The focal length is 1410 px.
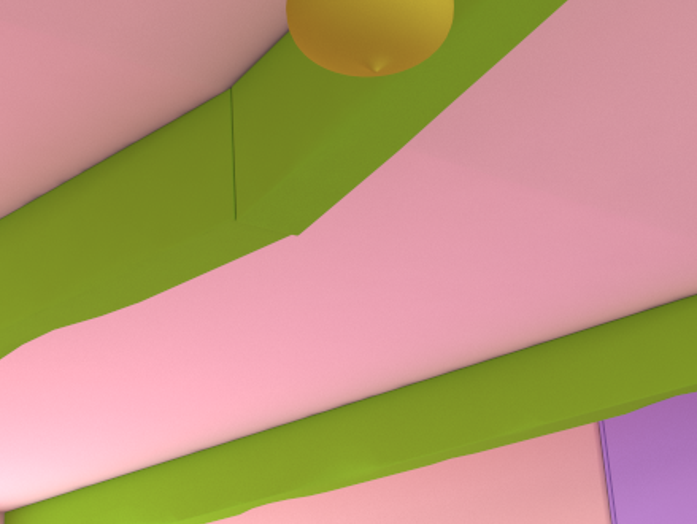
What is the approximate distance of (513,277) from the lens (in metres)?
3.94

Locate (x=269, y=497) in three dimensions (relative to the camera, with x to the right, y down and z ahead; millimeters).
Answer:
(-305, 912, 5546)

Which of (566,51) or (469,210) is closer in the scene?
(566,51)

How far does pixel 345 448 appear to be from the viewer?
5.28 metres

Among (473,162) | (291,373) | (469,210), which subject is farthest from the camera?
(291,373)

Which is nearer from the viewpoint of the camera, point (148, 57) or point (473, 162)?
point (148, 57)

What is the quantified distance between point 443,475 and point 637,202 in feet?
8.94

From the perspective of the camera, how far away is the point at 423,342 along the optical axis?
454 centimetres

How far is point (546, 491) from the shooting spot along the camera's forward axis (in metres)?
5.55

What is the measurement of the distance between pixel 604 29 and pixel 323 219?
2.98 feet

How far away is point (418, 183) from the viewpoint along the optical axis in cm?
322

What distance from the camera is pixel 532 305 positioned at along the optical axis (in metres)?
4.23

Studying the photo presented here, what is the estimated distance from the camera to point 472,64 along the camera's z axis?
2.34 m

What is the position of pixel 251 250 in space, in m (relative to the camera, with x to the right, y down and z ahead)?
(-0.19, -0.02, 2.77)

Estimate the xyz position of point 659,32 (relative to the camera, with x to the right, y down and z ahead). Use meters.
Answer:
(0.64, -0.48, 2.87)

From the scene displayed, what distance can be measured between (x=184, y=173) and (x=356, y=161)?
0.40 meters

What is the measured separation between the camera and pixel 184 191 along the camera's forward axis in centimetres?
273

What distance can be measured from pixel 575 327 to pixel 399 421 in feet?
2.86

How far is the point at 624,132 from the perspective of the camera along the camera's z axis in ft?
10.4

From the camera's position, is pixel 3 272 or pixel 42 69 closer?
pixel 42 69

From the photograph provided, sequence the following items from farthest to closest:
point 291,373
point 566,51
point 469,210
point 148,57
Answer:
point 291,373 → point 469,210 → point 566,51 → point 148,57

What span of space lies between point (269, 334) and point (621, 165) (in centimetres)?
143

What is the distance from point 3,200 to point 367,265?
1.02m
